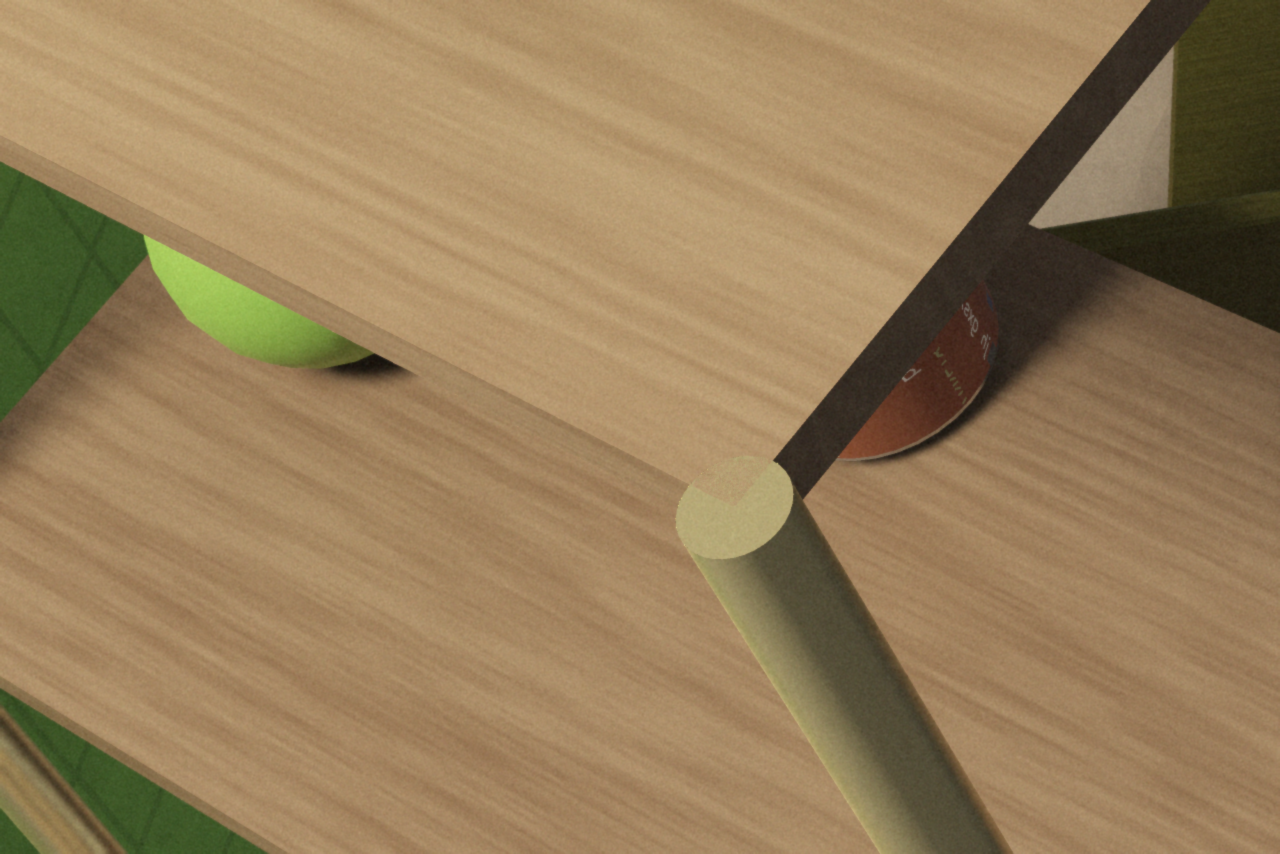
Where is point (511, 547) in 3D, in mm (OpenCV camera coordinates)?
(-27, 25, 1050)

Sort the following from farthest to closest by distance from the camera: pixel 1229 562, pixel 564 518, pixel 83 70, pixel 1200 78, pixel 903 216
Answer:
pixel 1200 78 > pixel 564 518 > pixel 1229 562 > pixel 83 70 > pixel 903 216

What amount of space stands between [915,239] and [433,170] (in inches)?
3.00

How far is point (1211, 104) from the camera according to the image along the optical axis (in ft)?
4.79

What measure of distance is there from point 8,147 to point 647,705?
31.4cm

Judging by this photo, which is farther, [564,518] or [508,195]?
[564,518]

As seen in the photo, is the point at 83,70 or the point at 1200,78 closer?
the point at 83,70

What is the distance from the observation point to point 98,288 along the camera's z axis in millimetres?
1643

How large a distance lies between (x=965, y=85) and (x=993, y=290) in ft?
1.26

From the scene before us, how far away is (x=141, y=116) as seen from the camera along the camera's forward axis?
2.351 feet

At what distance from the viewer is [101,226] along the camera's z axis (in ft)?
5.39

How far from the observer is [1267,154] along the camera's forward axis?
1.44 meters

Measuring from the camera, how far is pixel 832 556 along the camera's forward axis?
642mm

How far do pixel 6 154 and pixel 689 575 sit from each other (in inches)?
12.65

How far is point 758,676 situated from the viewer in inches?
39.60

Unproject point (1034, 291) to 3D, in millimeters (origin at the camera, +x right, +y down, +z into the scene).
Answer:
(82, -28, 1039)

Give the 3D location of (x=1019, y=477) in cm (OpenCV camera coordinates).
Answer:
(7.6, 1.0, 101.1)

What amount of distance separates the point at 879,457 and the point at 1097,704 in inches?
3.30

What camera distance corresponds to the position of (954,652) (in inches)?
39.03

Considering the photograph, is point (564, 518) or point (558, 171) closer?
point (558, 171)

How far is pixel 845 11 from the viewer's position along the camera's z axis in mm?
677

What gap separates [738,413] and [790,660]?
0.03m

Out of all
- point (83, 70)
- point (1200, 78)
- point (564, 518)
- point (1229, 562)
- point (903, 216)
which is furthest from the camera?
point (1200, 78)
